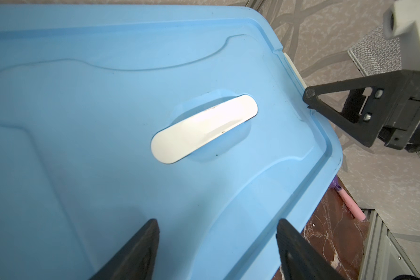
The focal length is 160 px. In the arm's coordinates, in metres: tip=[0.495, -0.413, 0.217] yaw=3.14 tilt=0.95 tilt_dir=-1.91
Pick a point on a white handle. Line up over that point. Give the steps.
White handle: at (203, 128)
Going straight down, the gripper lands at: (204, 226)
Error right in the image ≈ -0.003 m
Error up in the image ≈ 0.068 m
Image right, in the arm's axes = (cos(yaw), sin(yaw)) = (cos(3.14), sin(3.14)) = (-1.000, 0.002)
Image up, in the arm's axes = (-sin(yaw), cos(yaw)) = (-0.002, -1.000)
Move = error right · image right + error up · image up = -0.003 · (-1.000, 0.002) + 0.068 · (-0.002, -1.000) = (0.003, -0.068) m
Goal = tip + move = (0.495, -0.413) + (0.003, -0.068) = (0.498, -0.481) m
Length of the move = √(0.003² + (-0.068)²) = 0.068 m
Lined up to begin with (within 0.02 m)? 0.068 ≥ 0.02, so no
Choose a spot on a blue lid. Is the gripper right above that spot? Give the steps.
Blue lid: at (114, 94)
Going straight down, the gripper lands at: (204, 226)
Error right in the image ≈ -0.071 m
Error up in the image ≈ 0.080 m
Image right, in the arm's axes = (cos(yaw), sin(yaw)) = (cos(3.14), sin(3.14)) = (-1.000, 0.002)
Image up, in the arm's axes = (-sin(yaw), cos(yaw)) = (-0.002, -1.000)
Move = error right · image right + error up · image up = -0.071 · (-1.000, 0.002) + 0.080 · (-0.002, -1.000) = (0.071, -0.080) m
Goal = tip + move = (0.495, -0.413) + (0.071, -0.080) = (0.566, -0.493) m
Length of the move = √(0.071² + (-0.080)²) = 0.107 m
Lined up (within 0.02 m)? 0.107 ≥ 0.02, so no
